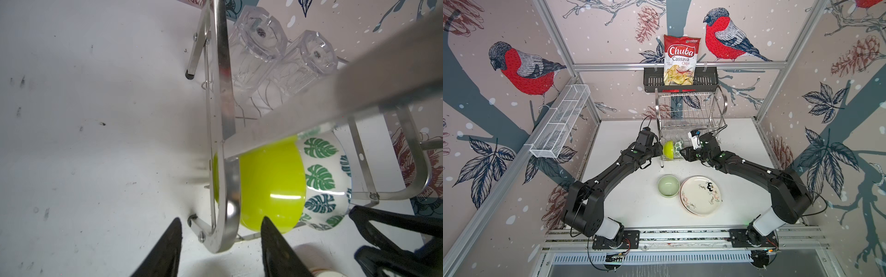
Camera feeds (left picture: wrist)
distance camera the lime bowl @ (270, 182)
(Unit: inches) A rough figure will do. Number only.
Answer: 5
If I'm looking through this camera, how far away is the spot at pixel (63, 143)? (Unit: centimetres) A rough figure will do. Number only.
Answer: 19
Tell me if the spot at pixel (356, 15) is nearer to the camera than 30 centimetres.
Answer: no
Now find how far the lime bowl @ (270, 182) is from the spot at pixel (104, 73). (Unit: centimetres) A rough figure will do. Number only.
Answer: 27
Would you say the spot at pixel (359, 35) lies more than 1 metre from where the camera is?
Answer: no
